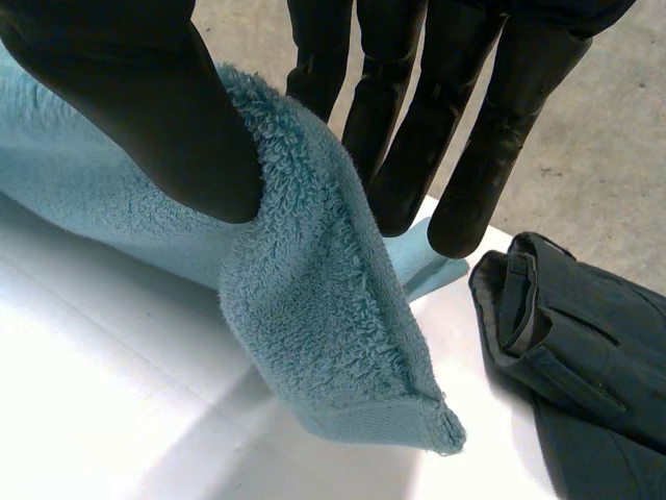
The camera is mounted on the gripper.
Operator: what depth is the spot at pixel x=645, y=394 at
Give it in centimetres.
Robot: 22.6 centimetres
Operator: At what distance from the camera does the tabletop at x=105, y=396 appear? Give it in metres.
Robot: 0.178 metres
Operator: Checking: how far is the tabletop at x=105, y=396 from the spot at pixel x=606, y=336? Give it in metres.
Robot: 0.287 metres
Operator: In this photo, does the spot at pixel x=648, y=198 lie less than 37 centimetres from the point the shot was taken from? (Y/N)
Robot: N
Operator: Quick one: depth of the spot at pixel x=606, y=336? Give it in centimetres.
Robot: 26.0 centimetres
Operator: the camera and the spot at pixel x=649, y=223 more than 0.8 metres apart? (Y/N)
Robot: N
